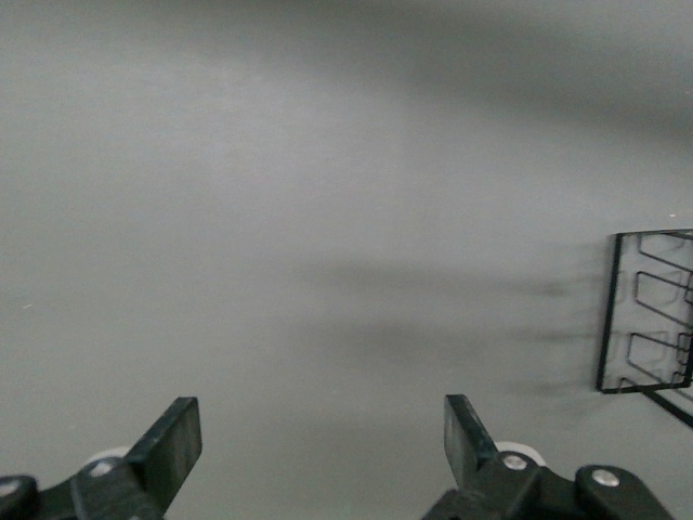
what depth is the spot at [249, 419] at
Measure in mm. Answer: 555 millimeters
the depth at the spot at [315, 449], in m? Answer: 0.571 meters
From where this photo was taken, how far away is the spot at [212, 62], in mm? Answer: 463 millimeters
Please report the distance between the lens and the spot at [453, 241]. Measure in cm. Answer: 52.6 centimeters
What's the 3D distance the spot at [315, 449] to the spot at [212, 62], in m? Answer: 0.500 meters
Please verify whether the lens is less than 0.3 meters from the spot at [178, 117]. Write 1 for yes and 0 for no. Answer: 0
